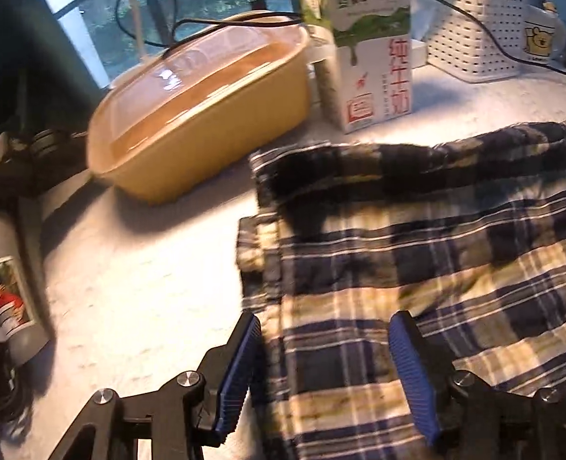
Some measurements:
**From where this photo was taken, how far away is the spot at column 78, row 343?**
14.3 cm

**What's the distance to the spot at column 333, row 389 from the camera position?**
10.0 cm

**Depth of the spot at column 123, row 136 from the viewer?**
18.1 cm

**As seen in the photo, which lies farther from the camera: the spot at column 516, row 184 or the spot at column 250, row 134?**
the spot at column 250, row 134

**How far is the spot at column 516, row 184 located from the spot at column 123, row 136?**
24.1 cm

